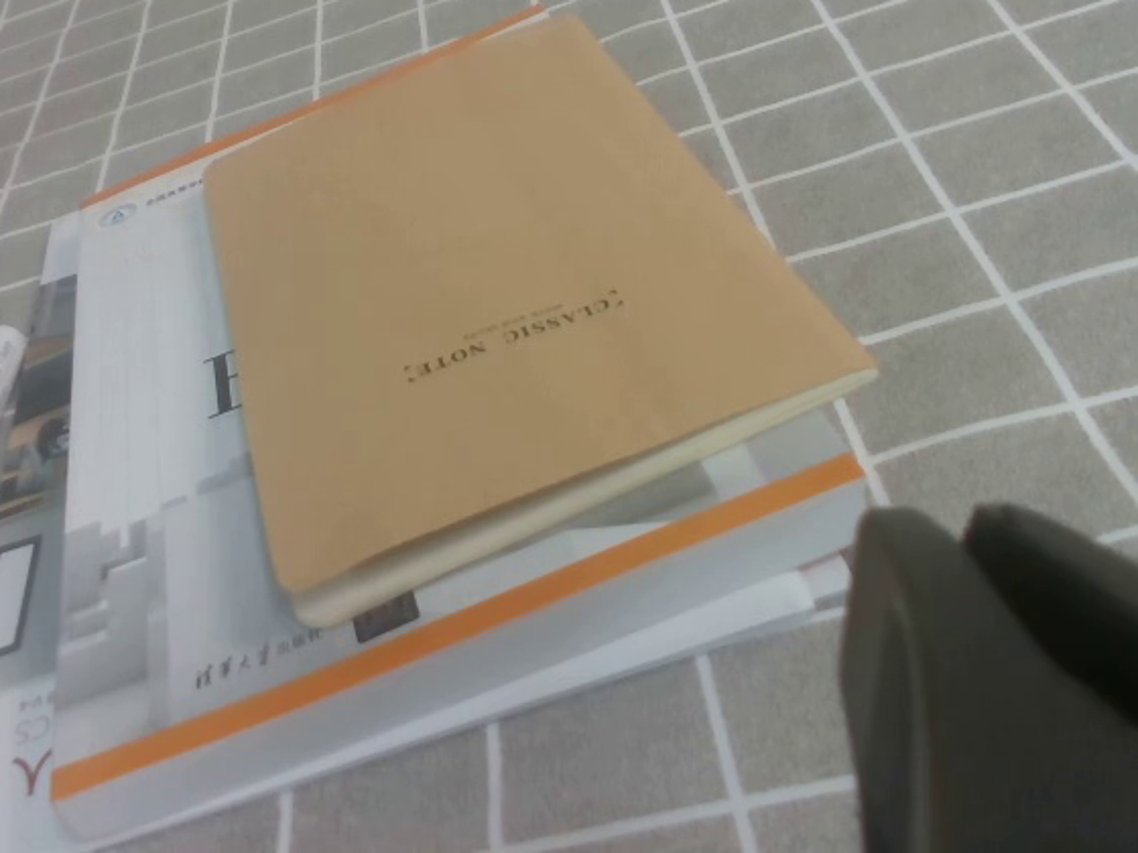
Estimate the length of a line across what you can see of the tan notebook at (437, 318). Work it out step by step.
Physical size ≈ 14.4 cm
Endpoints: (244, 406), (720, 190)
Size in pixels = √((720 - 244)² + (406 - 190)²) = 523 px
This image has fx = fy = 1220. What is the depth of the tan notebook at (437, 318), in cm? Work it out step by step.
Distance = focal length · physical size / size in pixels = 1220 · 14.4 / 523 = 33.6 cm
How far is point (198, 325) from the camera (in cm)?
39.5
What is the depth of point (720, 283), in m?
0.309
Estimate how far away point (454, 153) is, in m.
0.404
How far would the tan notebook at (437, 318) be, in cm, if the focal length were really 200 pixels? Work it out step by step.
Distance = focal length · physical size / size in pixels = 200 · 14.4 / 523 = 5.5 cm
